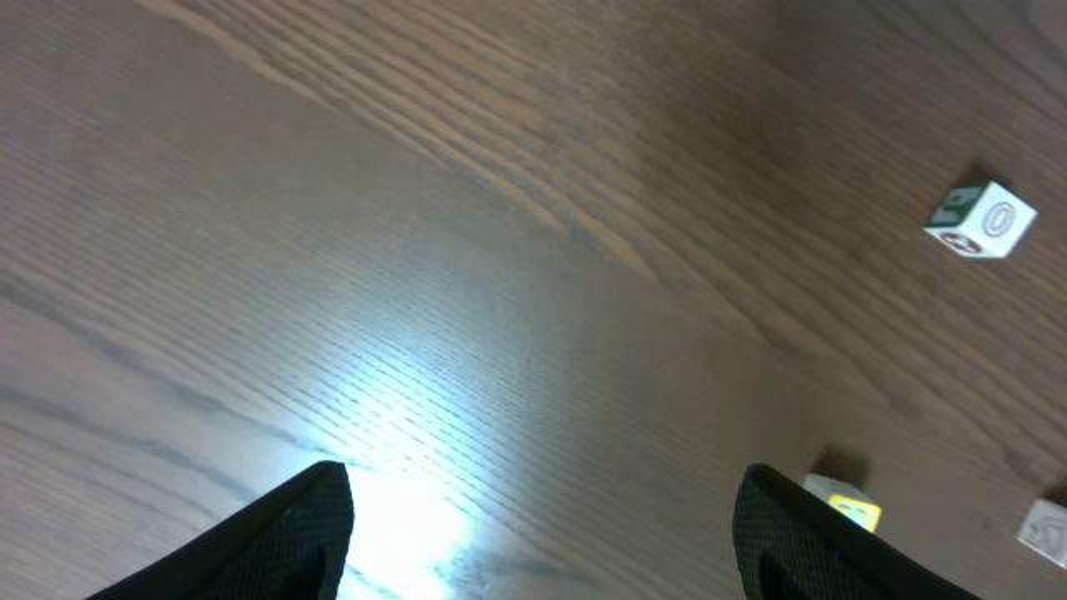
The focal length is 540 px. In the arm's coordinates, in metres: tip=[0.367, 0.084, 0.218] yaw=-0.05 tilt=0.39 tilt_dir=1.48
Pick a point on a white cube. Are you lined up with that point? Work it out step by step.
White cube: pixel (979, 224)
Where the gripper would land: (529, 331)
Error right in the picture ~ 0.241 m
Error up in the picture ~ 0.065 m
Picture right, in the arm's axes = (cos(yaw), sin(yaw)) = (cos(-0.05), sin(-0.05)) = (0.999, -0.050)
Picture up, in the arm's axes = (-sin(yaw), cos(yaw)) = (0.050, 0.999)
Move = error right * picture right + error up * picture up = 0.241 * (0.999, -0.050) + 0.065 * (0.050, 0.999) = (0.244, 0.053) m
Target = tip + move = (0.367, 0.084) + (0.244, 0.053) = (0.611, 0.137) m
Length of the move = sqrt(0.244**2 + 0.053**2) = 0.250 m
Lined up (within 0.02 m)? 0.250 >= 0.02, so no
